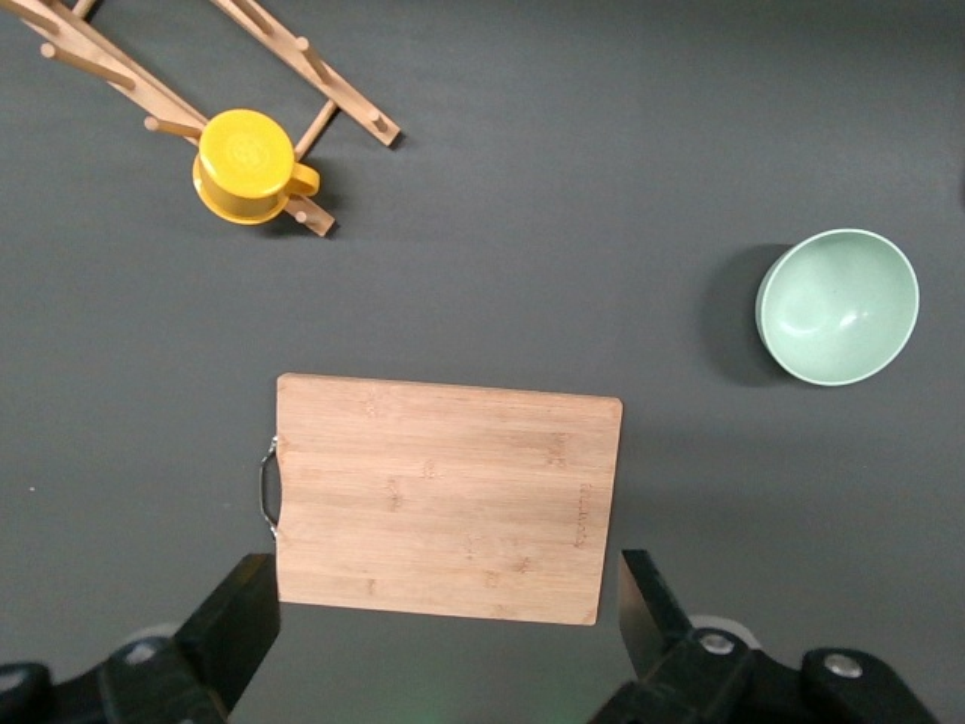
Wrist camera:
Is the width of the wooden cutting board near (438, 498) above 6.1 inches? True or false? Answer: True
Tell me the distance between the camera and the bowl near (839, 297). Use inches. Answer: The bowl near (839, 297) sits about 21.0 inches away.
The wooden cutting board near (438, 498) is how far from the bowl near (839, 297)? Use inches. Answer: Best guess: 16.6 inches.
